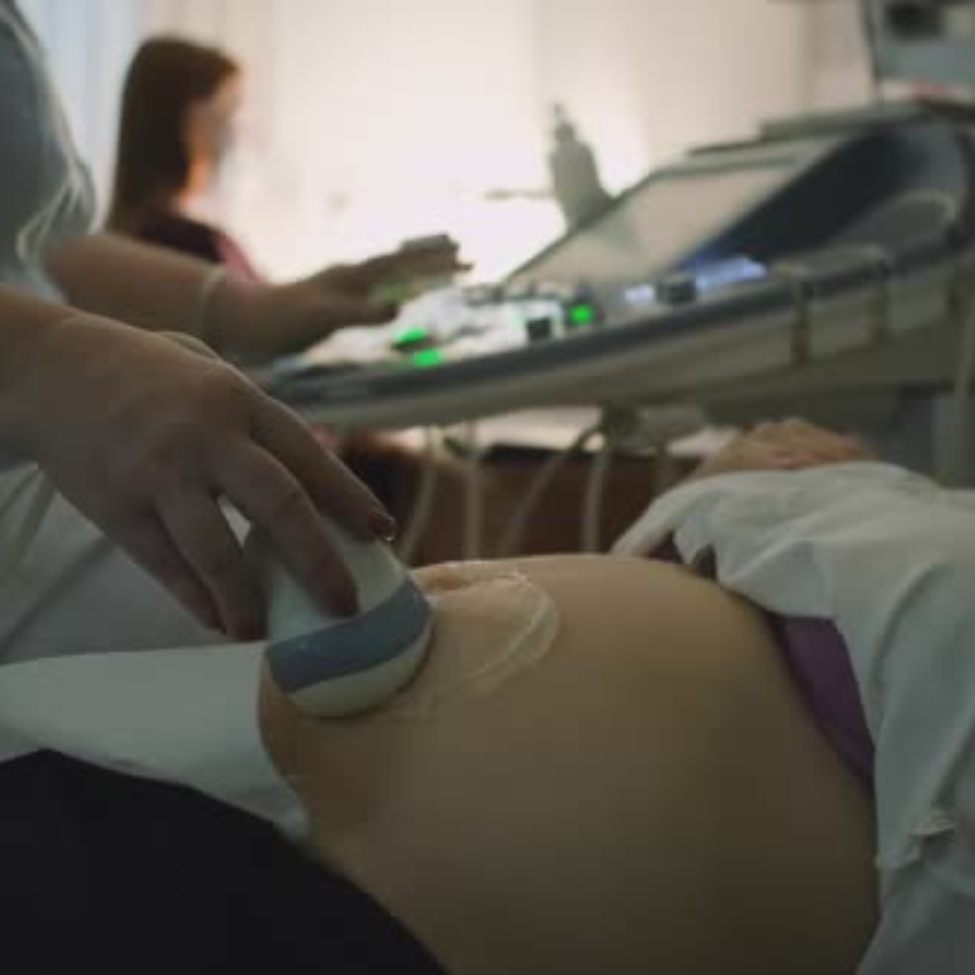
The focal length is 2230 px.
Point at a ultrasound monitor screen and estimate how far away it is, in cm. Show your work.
Location: (659, 221)
Edge pixels: (515, 277), (803, 160)
Size in the image = √((803 − 515)² + (277 − 160)²) = 311 px
True size ≈ 25.7 cm
Depth = focal length × true size / size in the image = 2230 × 25.7 / 311 = 184.3 cm
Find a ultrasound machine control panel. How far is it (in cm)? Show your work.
Location: (662, 268)
Edge pixels: (280, 397), (973, 162)
Size in the image = √((973 − 280)² + (397 − 162)²) = 732 px
True size ≈ 56.9 cm
Depth = focal length × true size / size in the image = 2230 × 56.9 / 732 = 173.3 cm
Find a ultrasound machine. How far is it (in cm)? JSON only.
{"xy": [814, 283], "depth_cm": 162.5}
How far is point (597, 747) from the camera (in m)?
1.047
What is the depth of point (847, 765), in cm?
109.3
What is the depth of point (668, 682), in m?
1.080
